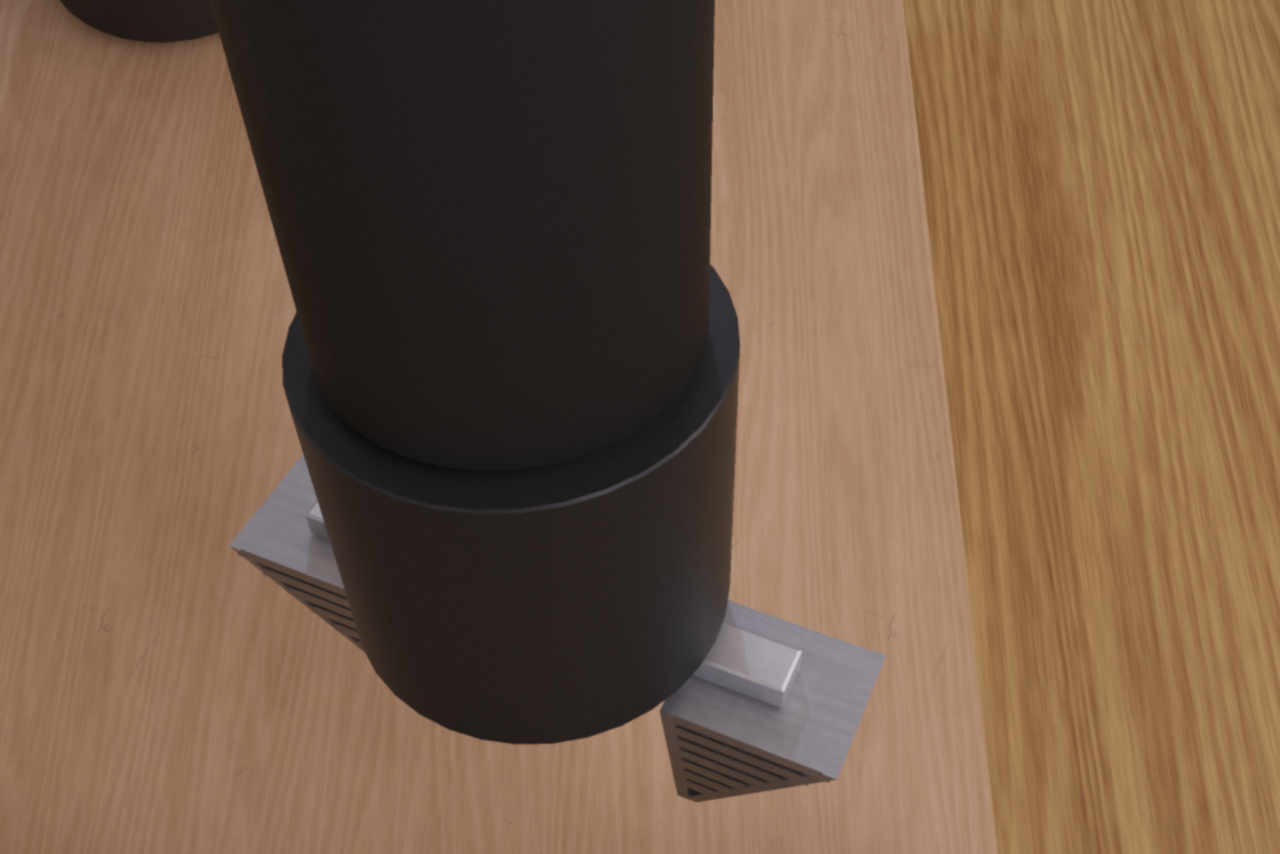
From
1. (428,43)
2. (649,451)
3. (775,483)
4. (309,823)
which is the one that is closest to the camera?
(428,43)

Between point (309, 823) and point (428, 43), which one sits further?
point (309, 823)

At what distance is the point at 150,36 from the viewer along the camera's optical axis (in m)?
0.57

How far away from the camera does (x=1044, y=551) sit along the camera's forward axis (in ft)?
4.11

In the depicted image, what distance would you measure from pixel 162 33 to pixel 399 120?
471mm

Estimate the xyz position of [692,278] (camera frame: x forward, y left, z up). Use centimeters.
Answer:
(18.2, -0.7, 1.9)

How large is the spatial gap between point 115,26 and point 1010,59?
115.1 centimetres

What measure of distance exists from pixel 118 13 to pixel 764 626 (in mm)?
433

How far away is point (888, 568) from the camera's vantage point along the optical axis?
479 millimetres

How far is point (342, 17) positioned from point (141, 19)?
471 mm

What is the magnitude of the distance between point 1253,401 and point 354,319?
4.300 feet

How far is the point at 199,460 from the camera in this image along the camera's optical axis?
1.610 ft

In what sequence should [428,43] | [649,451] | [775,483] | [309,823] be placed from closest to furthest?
[428,43]
[649,451]
[309,823]
[775,483]

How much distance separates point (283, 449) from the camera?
494 mm

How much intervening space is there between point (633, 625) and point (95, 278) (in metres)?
0.38

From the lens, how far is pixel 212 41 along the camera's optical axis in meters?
0.58

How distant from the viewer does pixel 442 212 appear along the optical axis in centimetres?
15.3

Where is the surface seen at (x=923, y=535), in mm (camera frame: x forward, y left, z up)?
(485, -99, -38)

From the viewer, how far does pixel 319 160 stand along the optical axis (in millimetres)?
153

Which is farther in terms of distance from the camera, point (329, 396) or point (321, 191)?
point (329, 396)

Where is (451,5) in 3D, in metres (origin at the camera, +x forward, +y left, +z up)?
(0.134, 0.018, 0.041)

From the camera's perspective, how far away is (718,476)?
208mm

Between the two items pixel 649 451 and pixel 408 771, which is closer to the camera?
pixel 649 451
